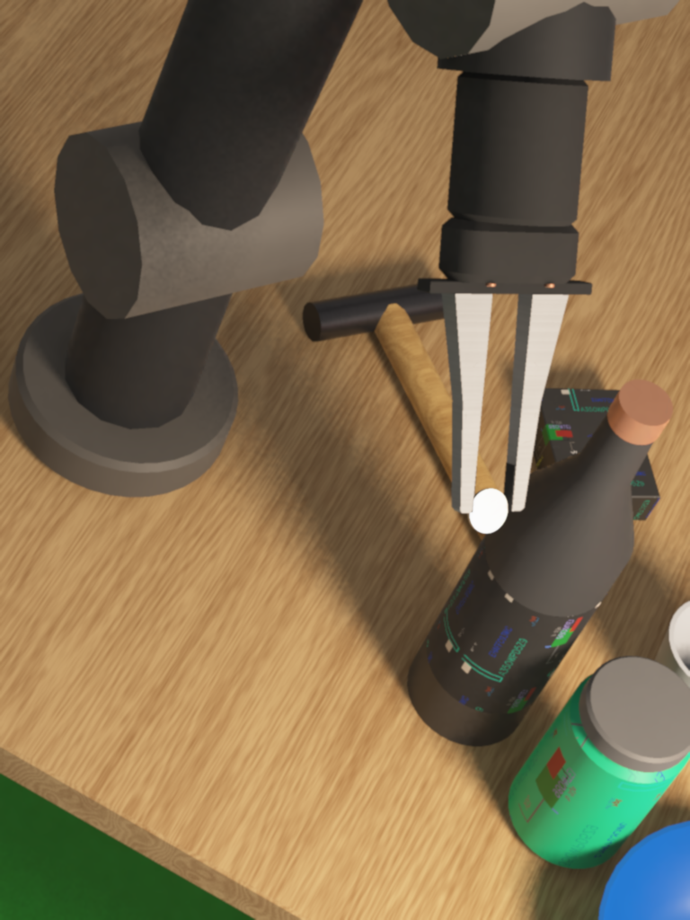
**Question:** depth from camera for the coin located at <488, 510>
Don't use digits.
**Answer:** one hundred twenty-four centimetres

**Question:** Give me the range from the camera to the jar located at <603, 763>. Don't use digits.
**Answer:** one hundred forty centimetres

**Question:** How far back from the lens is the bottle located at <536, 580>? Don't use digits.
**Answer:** one hundred thirty-eight centimetres

